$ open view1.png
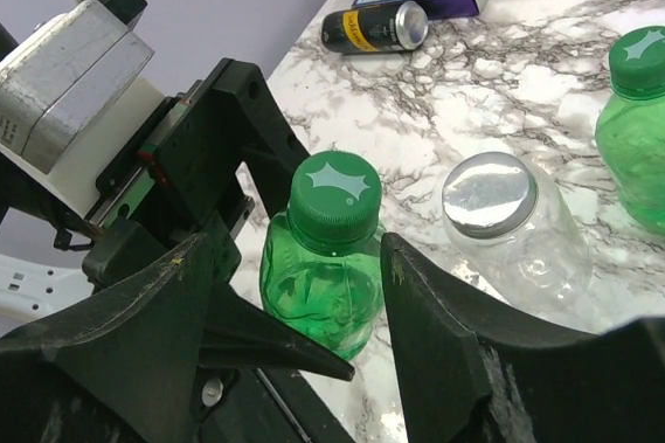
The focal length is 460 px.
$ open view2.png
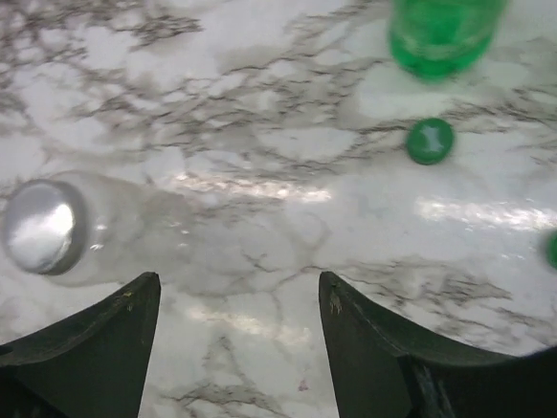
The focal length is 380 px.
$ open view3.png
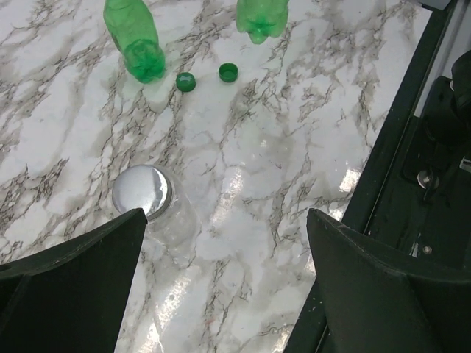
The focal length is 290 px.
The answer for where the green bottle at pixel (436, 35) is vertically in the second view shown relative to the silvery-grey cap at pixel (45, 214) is up.
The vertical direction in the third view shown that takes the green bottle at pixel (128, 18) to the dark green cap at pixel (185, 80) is down.
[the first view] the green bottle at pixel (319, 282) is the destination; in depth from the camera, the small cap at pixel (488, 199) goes closer
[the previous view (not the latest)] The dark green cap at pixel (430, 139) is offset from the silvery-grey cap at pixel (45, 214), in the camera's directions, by 22.6 cm right, 5.1 cm up and 4.2 cm forward.
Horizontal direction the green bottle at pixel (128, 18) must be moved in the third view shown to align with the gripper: right.
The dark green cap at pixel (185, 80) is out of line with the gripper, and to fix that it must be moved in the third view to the right.
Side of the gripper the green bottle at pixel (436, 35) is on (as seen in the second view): right
